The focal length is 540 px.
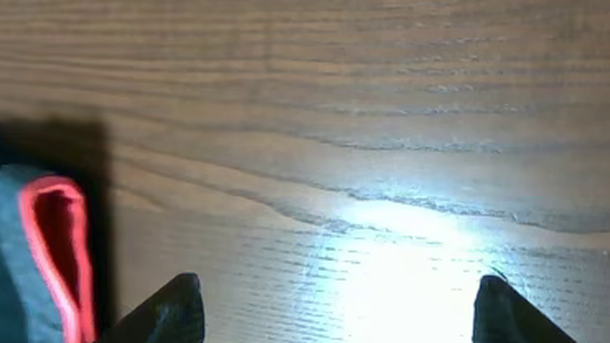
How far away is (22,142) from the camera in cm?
36.9

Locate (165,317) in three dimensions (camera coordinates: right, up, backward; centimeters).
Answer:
(-2.0, -2.1, -8.1)

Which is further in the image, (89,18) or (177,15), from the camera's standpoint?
(89,18)

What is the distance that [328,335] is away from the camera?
0.987 feet

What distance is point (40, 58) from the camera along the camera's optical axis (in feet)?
1.123

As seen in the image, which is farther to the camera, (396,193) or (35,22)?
(35,22)

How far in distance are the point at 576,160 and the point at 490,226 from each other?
0.049 m

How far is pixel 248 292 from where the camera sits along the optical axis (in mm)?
317

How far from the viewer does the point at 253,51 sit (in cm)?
27.5

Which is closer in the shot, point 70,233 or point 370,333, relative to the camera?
point 370,333

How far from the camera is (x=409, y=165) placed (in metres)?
0.255

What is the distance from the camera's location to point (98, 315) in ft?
1.245

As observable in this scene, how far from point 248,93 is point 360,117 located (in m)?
0.063

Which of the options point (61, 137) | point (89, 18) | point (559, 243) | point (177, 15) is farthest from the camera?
point (61, 137)

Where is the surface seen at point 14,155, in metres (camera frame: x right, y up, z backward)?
(-0.192, 0.011, -0.366)

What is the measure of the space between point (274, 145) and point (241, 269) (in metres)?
0.079

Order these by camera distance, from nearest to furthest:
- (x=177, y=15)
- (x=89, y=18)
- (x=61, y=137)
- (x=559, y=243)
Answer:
(x=559, y=243) → (x=177, y=15) → (x=89, y=18) → (x=61, y=137)

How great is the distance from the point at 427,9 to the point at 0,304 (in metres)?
0.338

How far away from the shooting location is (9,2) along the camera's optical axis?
13.47 inches

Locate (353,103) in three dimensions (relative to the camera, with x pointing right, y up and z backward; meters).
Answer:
(0.024, 0.034, -0.258)

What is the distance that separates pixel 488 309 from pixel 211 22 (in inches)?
9.03

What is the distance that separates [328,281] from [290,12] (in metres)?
0.142

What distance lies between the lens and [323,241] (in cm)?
28.7
